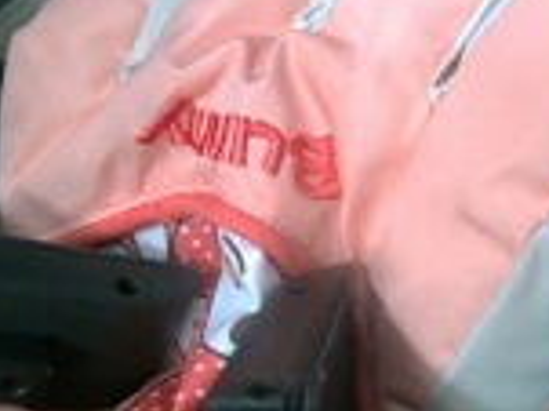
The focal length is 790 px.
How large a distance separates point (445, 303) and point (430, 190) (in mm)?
12

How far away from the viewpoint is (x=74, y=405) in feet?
0.312

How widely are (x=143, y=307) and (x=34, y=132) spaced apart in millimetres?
31

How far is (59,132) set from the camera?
4.18 inches

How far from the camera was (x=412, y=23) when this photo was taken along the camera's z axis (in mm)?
90

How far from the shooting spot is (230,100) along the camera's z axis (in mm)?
97

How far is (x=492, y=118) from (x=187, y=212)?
3.8 centimetres

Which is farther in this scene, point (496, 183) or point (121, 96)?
point (121, 96)

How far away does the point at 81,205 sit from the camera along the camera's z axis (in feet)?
0.342

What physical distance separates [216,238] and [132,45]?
0.093ft

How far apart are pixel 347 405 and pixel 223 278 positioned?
0.069 ft

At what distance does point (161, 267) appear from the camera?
9.4cm

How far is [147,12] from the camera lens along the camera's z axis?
0.380 ft

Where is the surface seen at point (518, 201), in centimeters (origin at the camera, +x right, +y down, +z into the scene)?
(2.4, -0.1, 7.7)

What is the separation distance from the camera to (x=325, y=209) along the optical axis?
95 millimetres

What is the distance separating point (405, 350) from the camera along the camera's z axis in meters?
0.084

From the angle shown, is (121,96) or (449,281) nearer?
(449,281)

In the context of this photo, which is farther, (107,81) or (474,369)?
(107,81)

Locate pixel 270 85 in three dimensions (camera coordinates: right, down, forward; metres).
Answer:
(0.000, -0.014, 0.096)

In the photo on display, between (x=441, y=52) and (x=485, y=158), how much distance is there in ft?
0.046

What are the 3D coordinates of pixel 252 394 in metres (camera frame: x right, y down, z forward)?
(-0.002, 0.016, 0.069)
